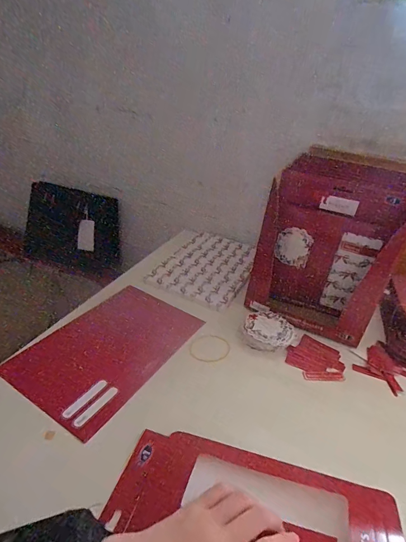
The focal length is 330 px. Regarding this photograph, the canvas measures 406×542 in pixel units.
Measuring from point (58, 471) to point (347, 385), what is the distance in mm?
389

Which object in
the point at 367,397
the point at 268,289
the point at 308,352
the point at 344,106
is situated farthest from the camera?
the point at 344,106

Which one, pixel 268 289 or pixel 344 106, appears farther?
pixel 344 106

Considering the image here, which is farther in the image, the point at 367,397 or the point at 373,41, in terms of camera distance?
the point at 373,41

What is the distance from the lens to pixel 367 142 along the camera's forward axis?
65.8cm

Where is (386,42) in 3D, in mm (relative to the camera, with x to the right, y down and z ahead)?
(325, -405, 590)

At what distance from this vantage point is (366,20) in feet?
1.93

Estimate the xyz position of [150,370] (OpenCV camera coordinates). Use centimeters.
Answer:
(-7.5, 14.3, 47.8)

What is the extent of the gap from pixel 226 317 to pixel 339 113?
18.41 inches

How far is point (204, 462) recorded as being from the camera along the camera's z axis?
34.7 cm

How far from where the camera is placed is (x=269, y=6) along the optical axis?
24.57 inches

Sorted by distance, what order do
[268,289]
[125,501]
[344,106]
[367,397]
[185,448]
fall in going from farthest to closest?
[344,106]
[268,289]
[367,397]
[185,448]
[125,501]

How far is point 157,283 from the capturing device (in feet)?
2.08

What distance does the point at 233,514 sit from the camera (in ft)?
0.87

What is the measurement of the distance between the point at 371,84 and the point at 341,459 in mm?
634

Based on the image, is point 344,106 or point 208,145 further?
point 208,145

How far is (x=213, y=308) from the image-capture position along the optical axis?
59.0cm

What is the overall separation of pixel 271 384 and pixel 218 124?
1.902 ft

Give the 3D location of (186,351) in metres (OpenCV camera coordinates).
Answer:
(-0.025, 0.121, 0.499)

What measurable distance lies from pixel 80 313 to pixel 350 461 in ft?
1.43

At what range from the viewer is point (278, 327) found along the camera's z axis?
0.53 m

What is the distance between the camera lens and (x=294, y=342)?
53.9 centimetres

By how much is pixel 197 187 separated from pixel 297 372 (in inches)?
19.58
